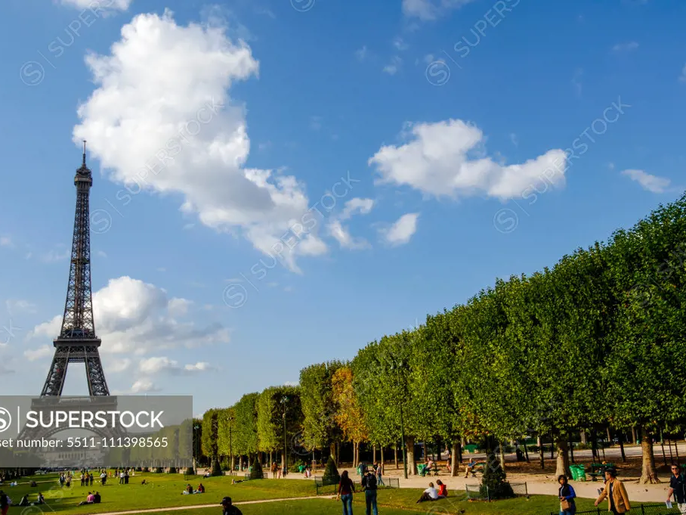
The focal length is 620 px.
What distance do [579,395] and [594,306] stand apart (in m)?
4.84

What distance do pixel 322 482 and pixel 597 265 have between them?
982 inches

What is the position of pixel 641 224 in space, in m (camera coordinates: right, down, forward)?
(15.07, -1.63, 31.09)

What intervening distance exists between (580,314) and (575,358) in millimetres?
2342

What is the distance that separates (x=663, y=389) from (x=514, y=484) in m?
8.84

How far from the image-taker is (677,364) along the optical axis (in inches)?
1097

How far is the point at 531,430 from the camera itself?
3672 centimetres

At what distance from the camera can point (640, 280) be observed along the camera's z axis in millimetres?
29782

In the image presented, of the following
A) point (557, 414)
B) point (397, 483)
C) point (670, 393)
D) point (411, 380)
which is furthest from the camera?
point (411, 380)

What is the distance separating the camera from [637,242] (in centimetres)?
3101

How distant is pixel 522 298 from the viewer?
3773cm

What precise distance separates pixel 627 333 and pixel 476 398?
12352 mm

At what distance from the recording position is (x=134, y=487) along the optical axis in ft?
221

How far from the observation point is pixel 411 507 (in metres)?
29.8

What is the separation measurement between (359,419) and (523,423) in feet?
91.4

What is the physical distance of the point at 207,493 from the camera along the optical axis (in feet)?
163

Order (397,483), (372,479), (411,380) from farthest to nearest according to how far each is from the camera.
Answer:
(411,380), (397,483), (372,479)

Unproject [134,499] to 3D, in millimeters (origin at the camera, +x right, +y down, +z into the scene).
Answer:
(-15777, 18282, 47606)

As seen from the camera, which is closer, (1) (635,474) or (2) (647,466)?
(2) (647,466)

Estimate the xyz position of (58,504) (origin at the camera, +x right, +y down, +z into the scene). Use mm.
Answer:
(-21529, 18662, 47847)

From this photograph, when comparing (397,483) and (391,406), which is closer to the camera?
(397,483)

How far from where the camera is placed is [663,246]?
2932 centimetres

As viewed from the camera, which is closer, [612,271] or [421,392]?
[612,271]
